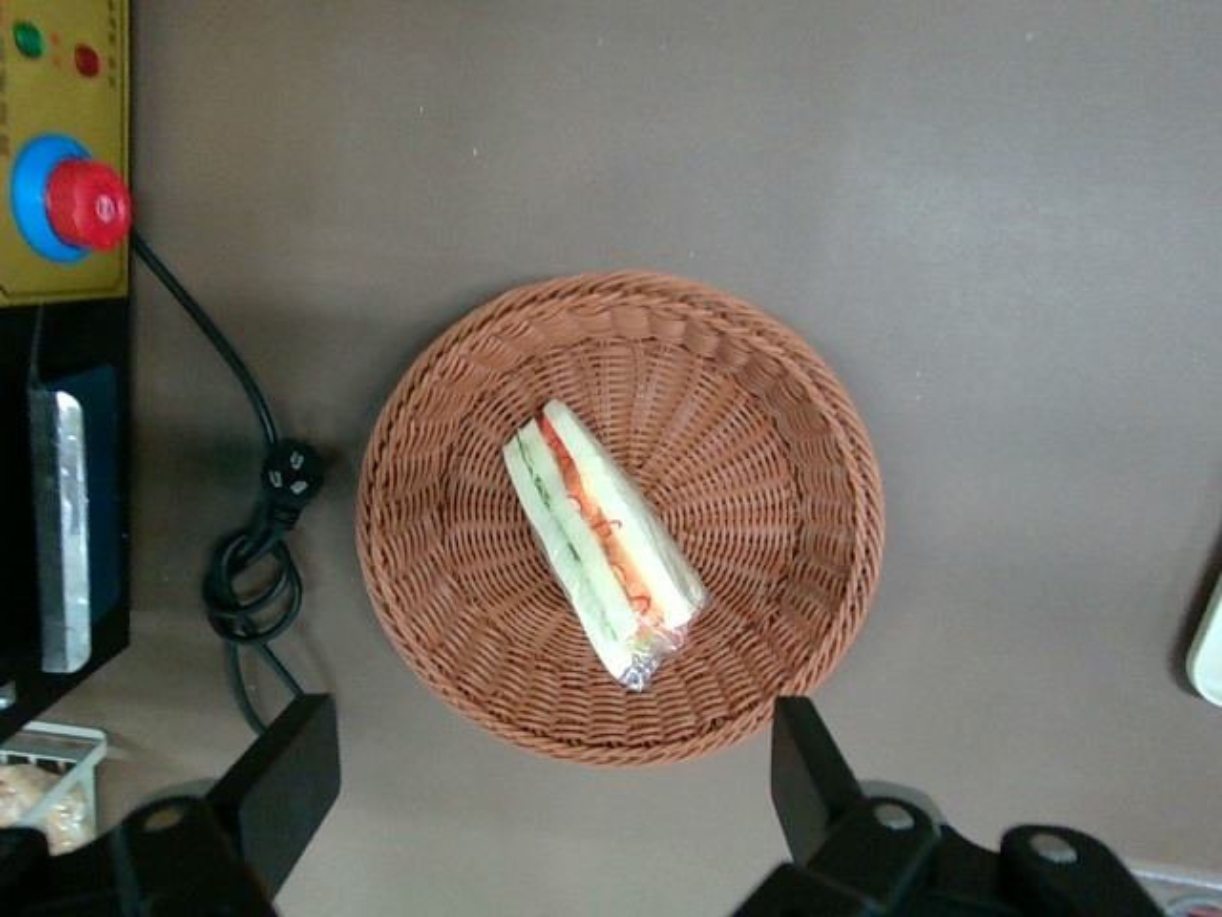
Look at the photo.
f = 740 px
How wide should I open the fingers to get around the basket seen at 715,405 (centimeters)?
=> 28.9 centimeters
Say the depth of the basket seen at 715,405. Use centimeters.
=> 42.8 centimeters from the camera.
